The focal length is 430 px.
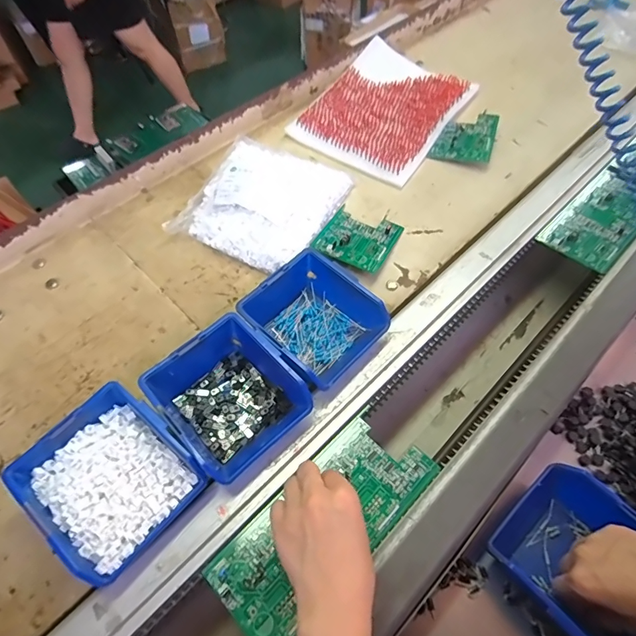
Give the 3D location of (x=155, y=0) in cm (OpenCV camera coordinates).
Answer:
(-77.4, -150.6, 203.5)

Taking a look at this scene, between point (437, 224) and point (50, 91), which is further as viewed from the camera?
point (50, 91)

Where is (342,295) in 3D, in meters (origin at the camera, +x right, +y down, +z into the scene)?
(0.028, -0.026, 0.497)

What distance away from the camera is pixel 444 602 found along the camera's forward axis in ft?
1.30

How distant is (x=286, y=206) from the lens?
561mm

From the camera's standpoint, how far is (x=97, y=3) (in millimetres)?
1822

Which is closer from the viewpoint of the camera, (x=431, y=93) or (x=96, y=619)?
(x=96, y=619)

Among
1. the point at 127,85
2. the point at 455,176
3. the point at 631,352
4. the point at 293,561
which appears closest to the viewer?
the point at 293,561

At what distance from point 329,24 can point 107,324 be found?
82.39 inches

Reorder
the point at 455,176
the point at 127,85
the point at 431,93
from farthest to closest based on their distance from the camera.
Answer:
the point at 127,85
the point at 431,93
the point at 455,176

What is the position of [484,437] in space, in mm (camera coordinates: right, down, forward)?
(164, 117, 421)

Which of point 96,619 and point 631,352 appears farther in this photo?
point 631,352

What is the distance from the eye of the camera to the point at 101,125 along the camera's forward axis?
2.01 metres

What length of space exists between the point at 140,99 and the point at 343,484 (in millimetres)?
2288

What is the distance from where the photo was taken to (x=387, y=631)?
1.095 ft

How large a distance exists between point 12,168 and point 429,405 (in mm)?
2029

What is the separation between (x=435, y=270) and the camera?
1.853 feet

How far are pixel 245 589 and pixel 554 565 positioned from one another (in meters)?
0.28

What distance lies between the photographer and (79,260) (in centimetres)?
55.4

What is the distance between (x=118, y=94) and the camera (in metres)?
2.01

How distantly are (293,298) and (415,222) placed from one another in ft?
0.72

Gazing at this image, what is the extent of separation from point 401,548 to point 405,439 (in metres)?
0.18

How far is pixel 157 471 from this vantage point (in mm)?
391
